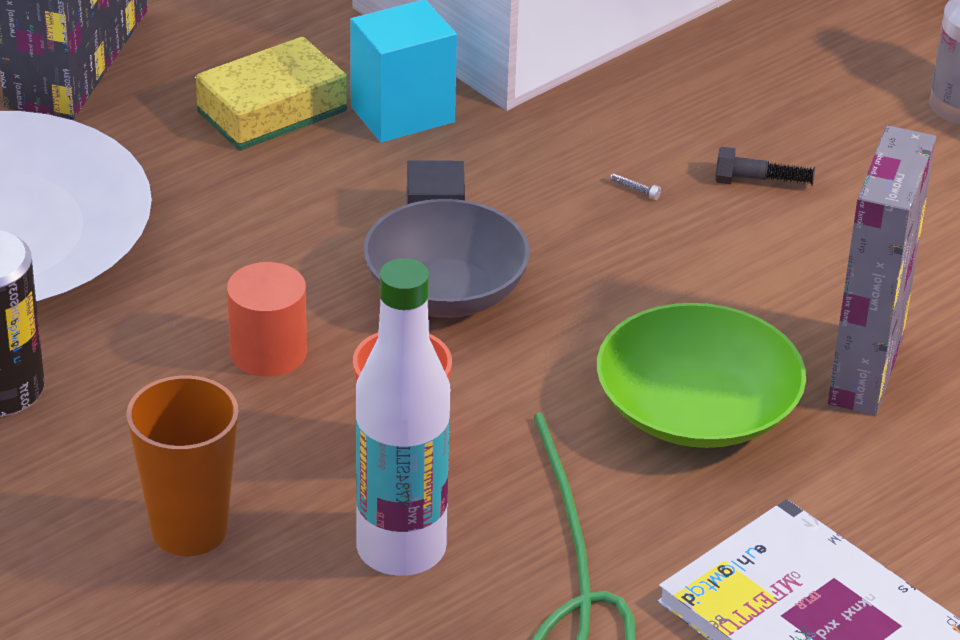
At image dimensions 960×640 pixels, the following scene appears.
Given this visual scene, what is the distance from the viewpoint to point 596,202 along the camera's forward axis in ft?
6.874

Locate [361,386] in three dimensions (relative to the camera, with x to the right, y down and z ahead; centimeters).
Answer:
(-7.5, 4.2, 169.8)

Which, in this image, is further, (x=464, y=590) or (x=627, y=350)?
(x=627, y=350)

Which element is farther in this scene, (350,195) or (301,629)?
(350,195)

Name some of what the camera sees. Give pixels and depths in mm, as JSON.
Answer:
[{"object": "bottle", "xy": [402, 432], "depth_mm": 1693}, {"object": "sponge", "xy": [271, 93], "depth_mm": 2133}]

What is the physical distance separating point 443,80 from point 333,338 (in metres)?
0.283

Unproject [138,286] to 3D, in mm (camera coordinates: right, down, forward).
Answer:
(-254, -25, 2000)

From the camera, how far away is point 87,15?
7.041 feet

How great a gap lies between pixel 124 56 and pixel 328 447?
20.20 inches

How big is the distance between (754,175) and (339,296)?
0.351 metres

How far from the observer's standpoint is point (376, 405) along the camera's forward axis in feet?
5.539

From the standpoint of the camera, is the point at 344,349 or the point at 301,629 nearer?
the point at 301,629

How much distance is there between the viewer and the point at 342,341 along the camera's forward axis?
1957 mm

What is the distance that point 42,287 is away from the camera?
1.973 m

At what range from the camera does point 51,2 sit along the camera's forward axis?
6.864 feet

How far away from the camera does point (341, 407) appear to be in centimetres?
190.2

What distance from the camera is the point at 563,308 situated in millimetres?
1993

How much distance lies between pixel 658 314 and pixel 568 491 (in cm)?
17.7
